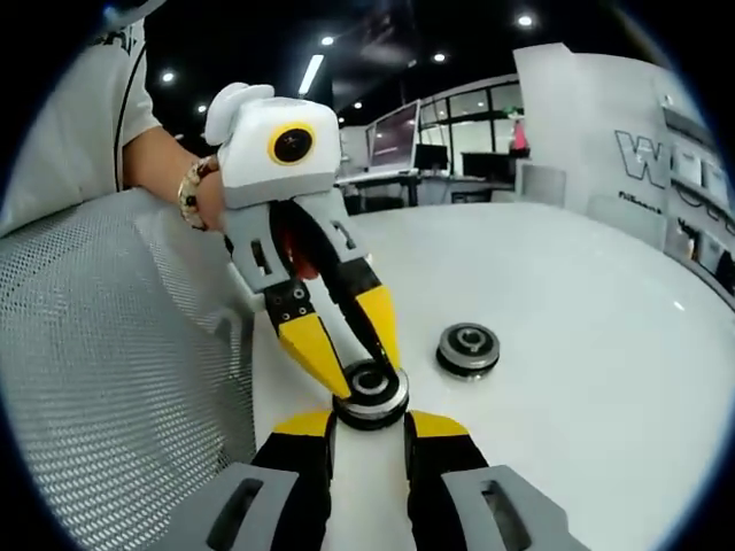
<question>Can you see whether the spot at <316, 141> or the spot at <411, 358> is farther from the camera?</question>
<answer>spot at <411, 358></answer>
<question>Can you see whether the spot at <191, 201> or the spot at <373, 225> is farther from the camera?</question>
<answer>spot at <373, 225></answer>
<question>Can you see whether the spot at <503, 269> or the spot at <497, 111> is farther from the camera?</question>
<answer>spot at <497, 111></answer>
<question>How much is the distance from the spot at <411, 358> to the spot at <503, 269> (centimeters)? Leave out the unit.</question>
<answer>20.0</answer>
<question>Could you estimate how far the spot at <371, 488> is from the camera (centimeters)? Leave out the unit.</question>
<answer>8.8</answer>
